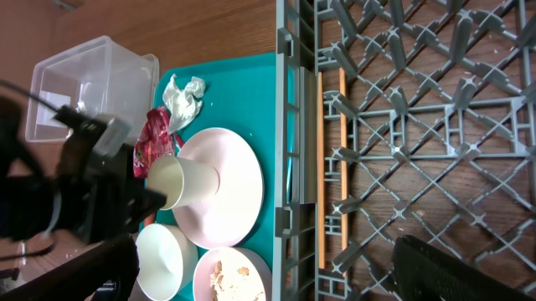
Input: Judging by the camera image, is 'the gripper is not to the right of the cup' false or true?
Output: false
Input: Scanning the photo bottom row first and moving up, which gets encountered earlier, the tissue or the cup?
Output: the cup
